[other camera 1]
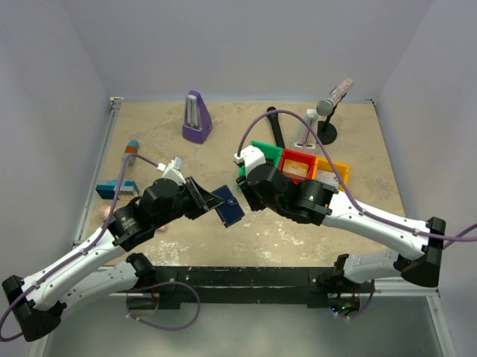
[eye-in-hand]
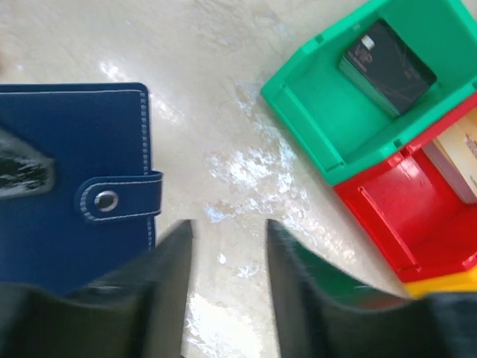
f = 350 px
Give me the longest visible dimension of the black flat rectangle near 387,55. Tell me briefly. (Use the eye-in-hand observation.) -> 86 mm end to end.
